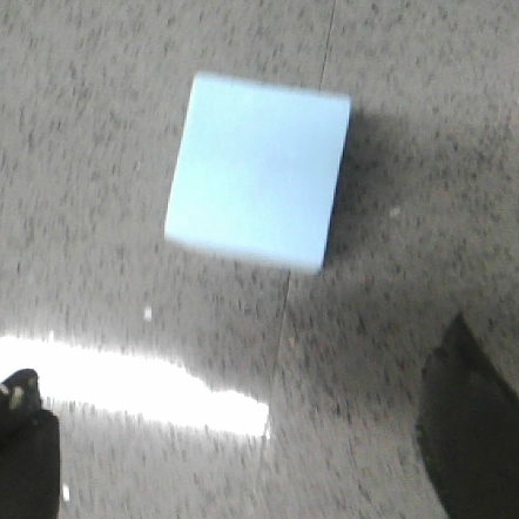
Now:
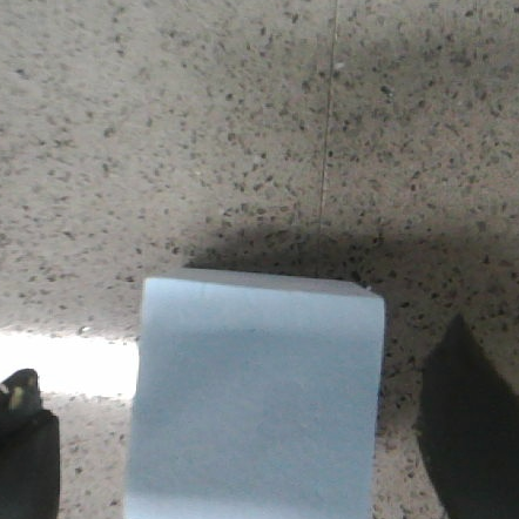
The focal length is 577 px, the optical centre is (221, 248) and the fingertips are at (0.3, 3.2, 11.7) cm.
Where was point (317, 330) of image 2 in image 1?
[304, 118]
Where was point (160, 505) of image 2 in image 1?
[189, 227]
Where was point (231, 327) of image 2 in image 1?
[247, 113]
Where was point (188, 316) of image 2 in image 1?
[219, 104]
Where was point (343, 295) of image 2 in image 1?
[323, 96]
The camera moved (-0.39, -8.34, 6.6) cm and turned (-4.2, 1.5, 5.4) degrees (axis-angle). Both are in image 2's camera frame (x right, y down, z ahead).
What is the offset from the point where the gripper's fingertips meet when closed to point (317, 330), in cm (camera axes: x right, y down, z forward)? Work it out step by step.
Match in image 1: (304, 118)
Lens distortion: small
Without the rotation = (304, 118) rotated by (4.2, -1.5, -5.4) degrees = (275, 67)
Disparity in y = 67 - 330 = -263 px
Pixels from centre = 67 - 248 = -181 px
Depth = (focal length * move down - pixels from centre * move ahead) / disparity = (577 * (-8.34) - (-181) * 6.6) / (-263) = (-4812.18 - (-1194.6)) / (-263) = -3617.58 / (-263) = 13.8 cm
Right of the camera = (x - centre x) * depth / focal length = (317 - 221) * 13.8 / 577 = 2.3 cm
Down from the camera = (y - centre y) * depth / focal length = (330 - 248) * 13.8 / 577 = 2.0 cm
From the fingertips = (right, down, depth) - fingertips = (2.3, 2.0, 13.8) - (0.3, 3.2, 11.7) = (2.0, -1.2, 2.1) cm
Is that point where the fingertips would close? no
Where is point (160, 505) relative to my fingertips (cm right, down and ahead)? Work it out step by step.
Match in image 1: (189, 227)
Lens distortion: small
Without the rotation = (189, 227) rotated by (4.2, -1.5, -5.4) degrees = (170, 188)
Disparity in y = 188 - 505 = -317 px
Pixels from centre = 188 - 248 = -60 px
Depth = (focal length * move down - pixels from centre * move ahead) / disparity = (577 * (-8.34) - (-60) * 6.6) / (-317) = (-4812.18 - (-396)) / (-317) = -4416.18 / (-317) = 13.9 cm
Right of the camera = (x - centre x) * depth / focal length = (160 - 221) * 13.9 / 577 = -1.5 cm
Down from the camera = (y - centre y) * depth / focal length = (505 - 248) * 13.9 / 577 = 6.2 cm
From the fingertips = (right, down, depth) - fingertips = (-1.5, 6.2, 13.9) - (0.3, 3.2, 11.7) = (-1.8, 3.0, 2.2) cm
Is that point where the fingertips would close? no
